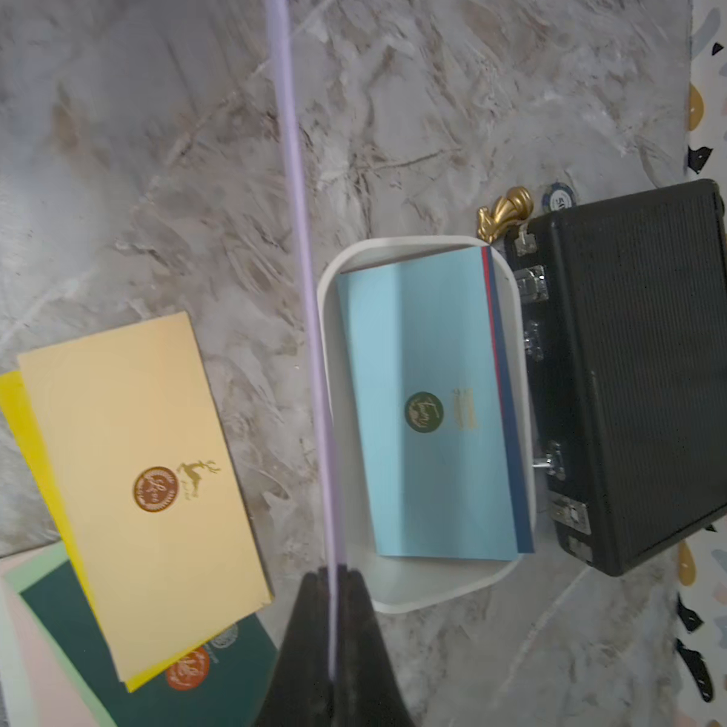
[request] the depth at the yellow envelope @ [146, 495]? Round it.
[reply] The camera is separated from the yellow envelope @ [146, 495] by 30 cm.
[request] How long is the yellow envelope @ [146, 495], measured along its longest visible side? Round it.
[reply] The true length of the yellow envelope @ [146, 495], not its pixel size, is 23 cm.
